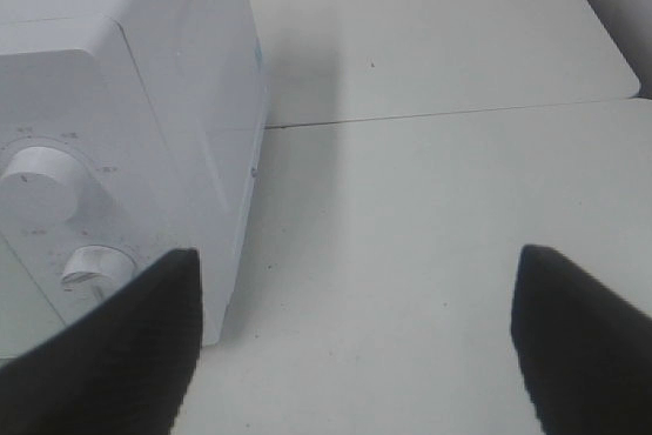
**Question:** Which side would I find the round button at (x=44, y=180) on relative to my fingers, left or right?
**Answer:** left

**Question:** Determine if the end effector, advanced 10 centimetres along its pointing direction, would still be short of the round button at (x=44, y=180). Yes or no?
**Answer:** yes

